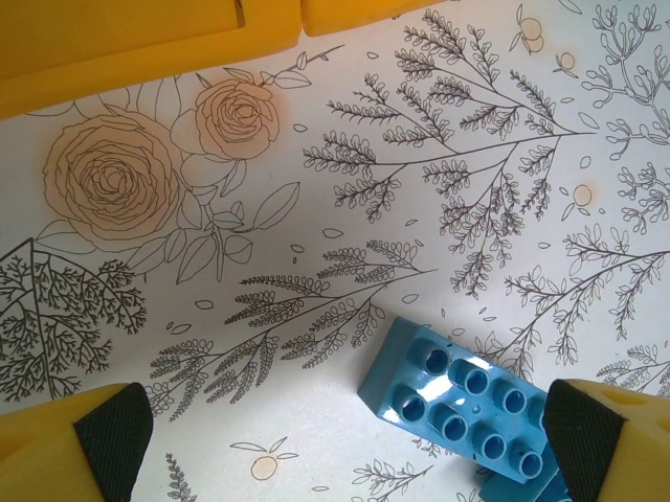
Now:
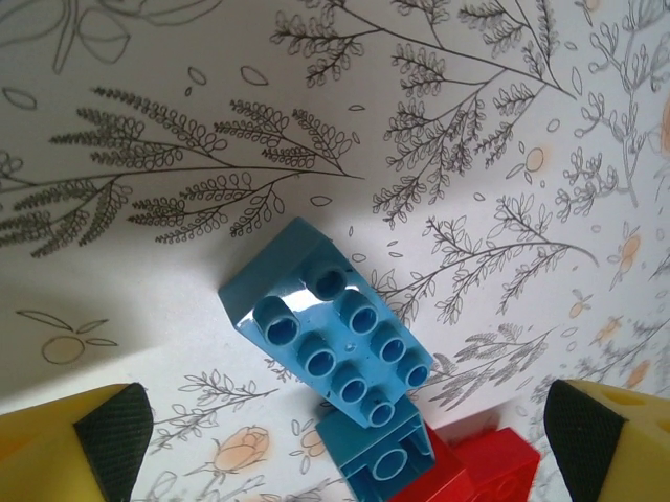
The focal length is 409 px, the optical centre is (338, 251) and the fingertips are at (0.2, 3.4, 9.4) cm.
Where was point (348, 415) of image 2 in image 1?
[501, 474]
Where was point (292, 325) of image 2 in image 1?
[420, 402]
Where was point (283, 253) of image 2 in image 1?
[394, 348]
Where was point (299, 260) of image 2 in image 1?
[407, 350]
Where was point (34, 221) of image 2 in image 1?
[226, 378]
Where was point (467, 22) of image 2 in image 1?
[469, 127]
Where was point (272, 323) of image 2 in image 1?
[403, 405]
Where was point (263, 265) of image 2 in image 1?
[382, 361]
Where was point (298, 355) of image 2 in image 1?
[434, 426]
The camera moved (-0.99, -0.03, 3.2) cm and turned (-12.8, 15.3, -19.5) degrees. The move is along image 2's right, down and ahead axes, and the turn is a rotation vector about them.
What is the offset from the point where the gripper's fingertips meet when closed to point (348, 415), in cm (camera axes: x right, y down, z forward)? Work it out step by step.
Same point in image 1: (501, 474)
Lens distortion: small
Without the rotation = (501, 474) rotated by (12.8, -15.3, 19.5) degrees = (320, 379)
Shift in y = 379 - 415 = -36 px
Pixels from centre = 379 - 251 = 128 px
Depth = (focal length · move down - pixels from centre · move ahead) / shift = (409 · (-0.03) - 128 · 3.2) / (-36) = (-12.27 - 409.6) / (-36) = -421.87 / (-36) = 11.7 cm
Right of the camera = (x - centre x) · depth / focal length = (348 - 338) · 11.7 / 409 = 0.3 cm
Down from the camera = (y - centre y) · depth / focal length = (415 - 251) · 11.7 / 409 = 4.7 cm
From the fingertips = (right, down, depth) - fingertips = (0.3, 4.7, 11.7) - (0.2, 3.4, 9.4) = (0.1, 1.3, 2.3) cm
Between the fingers? no
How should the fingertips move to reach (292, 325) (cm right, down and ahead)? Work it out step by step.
Same point in image 1: (420, 402)
Lens distortion: small
Without the rotation = (420, 402) rotated by (12.8, -15.3, 19.5) degrees = (273, 305)
Shift in y = 305 - 325 = -20 px
Pixels from centre = 305 - 251 = 54 px
Depth = (focal length · move down - pixels from centre · move ahead) / shift = (409 · (-0.03) - 54 · 3.2) / (-20) = (-12.27 - 172.8) / (-20) = -185.07 / (-20) = 9.3 cm
Right of the camera = (x - centre x) · depth / focal length = (292 - 338) · 9.3 / 409 = -1.0 cm
Down from the camera = (y - centre y) · depth / focal length = (325 - 251) · 9.3 / 409 = 1.7 cm
From the fingertips = (right, down, depth) - fingertips = (-1.0, 1.7, 9.3) - (0.2, 3.4, 9.4) = (-1.2, -1.7, -0.1) cm
Between the fingers? maybe
